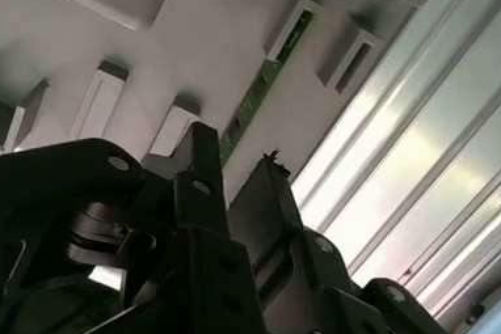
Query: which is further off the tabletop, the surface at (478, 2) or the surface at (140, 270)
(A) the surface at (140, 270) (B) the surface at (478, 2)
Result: A
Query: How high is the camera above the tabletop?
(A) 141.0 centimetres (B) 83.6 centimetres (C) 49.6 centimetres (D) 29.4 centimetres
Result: D
